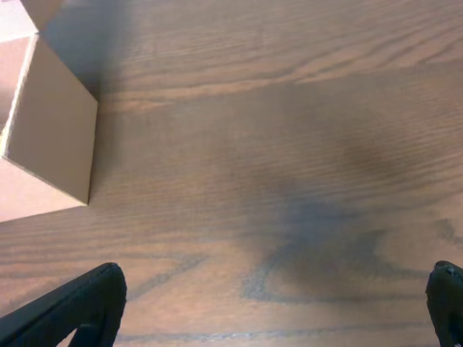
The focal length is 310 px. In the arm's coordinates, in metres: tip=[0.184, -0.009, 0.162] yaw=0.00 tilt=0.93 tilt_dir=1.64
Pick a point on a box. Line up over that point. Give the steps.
Box: pixel (32, 106)
Going straight down, the gripper lands at: (293, 320)
Gap right in the picture ≈ -0.208 m
Gap up in the picture ≈ 0.153 m
Picture right, in the arm's axes = (cos(yaw), sin(yaw)) = (cos(0.00), sin(0.00)) = (1.000, 0.000)
Picture up, in the arm's axes = (-sin(yaw), cos(yaw)) = (0.000, 1.000)
Move = gap right × picture right + gap up × picture up = -0.208 × (1.000, 0.000) + 0.153 × (0.000, 1.000) = (-0.208, 0.153) m
Target = tip + move = (0.184, -0.009) + (-0.208, 0.153) = (-0.024, 0.144) m
Length of the move = √((-0.208)² + 0.153²) = 0.258 m
Lined up already (within 0.02 m)? 0.258 ≥ 0.02, so no
